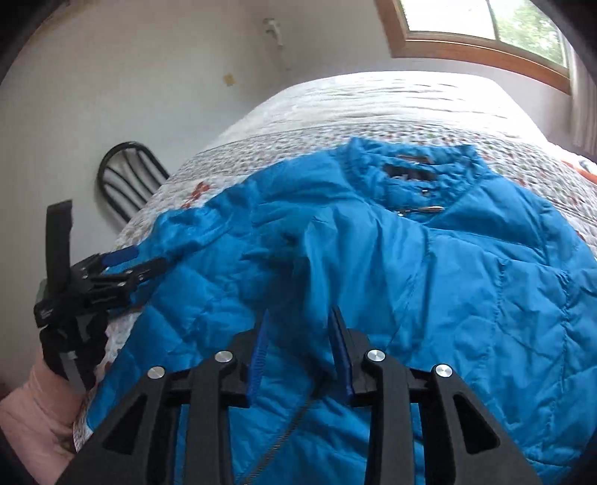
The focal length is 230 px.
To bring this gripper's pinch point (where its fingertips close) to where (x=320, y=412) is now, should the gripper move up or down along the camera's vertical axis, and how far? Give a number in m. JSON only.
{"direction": "down", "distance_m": 0.061}

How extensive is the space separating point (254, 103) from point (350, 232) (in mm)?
1731

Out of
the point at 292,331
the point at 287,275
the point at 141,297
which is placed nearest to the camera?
the point at 292,331

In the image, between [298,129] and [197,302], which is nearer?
[197,302]

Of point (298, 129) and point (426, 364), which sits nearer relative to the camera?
point (426, 364)

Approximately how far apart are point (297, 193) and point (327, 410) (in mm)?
220

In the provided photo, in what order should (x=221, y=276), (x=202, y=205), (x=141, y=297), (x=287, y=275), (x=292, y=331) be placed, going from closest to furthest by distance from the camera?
(x=292, y=331) < (x=287, y=275) < (x=221, y=276) < (x=141, y=297) < (x=202, y=205)

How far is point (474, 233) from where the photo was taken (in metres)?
0.16

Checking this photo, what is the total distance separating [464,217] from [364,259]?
0.364ft

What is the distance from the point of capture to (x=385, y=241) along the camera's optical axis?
0.16 m

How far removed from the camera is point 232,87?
1235 millimetres

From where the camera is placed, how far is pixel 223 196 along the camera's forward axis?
31.2 centimetres

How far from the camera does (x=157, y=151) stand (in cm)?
99.3

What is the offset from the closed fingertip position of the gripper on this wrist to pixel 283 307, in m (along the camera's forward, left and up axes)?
(0.049, 0.013, -0.005)

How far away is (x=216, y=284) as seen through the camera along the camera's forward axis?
0.721ft

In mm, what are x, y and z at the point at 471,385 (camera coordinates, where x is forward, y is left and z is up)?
(87, -100, -75)

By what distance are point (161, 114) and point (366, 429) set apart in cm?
145.4

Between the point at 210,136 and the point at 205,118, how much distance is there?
129 millimetres

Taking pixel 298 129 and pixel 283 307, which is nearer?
pixel 283 307

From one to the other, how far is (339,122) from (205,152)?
43.3cm

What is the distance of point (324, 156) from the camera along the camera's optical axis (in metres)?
0.28

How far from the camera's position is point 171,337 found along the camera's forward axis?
187mm

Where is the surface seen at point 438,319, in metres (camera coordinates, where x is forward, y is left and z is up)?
(0.118, -0.086, -0.040)

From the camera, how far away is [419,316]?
12.4 cm

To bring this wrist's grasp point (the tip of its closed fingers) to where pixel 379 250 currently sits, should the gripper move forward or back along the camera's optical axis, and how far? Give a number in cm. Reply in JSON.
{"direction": "forward", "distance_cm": 2.3}

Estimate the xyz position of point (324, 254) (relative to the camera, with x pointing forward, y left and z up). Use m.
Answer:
(0.157, -0.018, 0.000)

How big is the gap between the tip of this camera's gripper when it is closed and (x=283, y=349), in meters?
0.04
